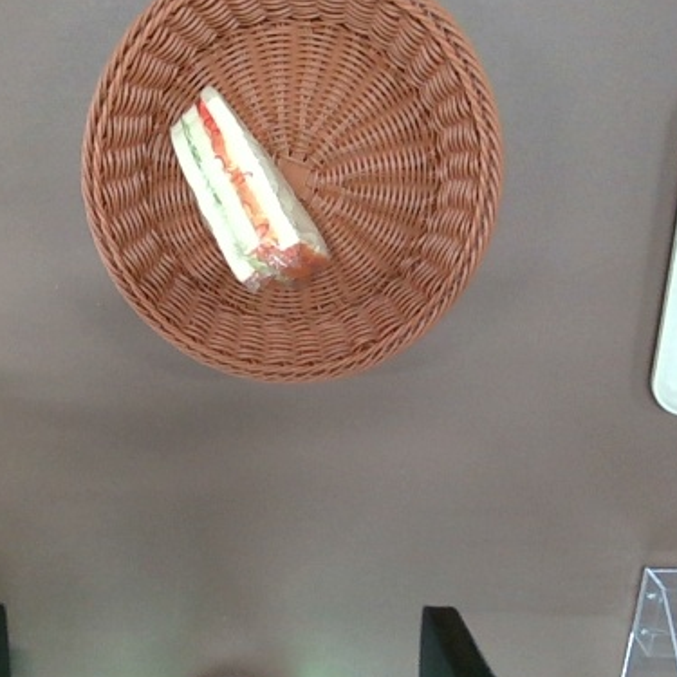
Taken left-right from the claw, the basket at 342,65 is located 2.5 inches right.
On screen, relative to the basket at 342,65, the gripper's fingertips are lower.
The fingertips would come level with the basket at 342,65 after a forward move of 14.8 inches.
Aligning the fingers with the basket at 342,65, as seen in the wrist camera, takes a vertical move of 8.9 inches up.
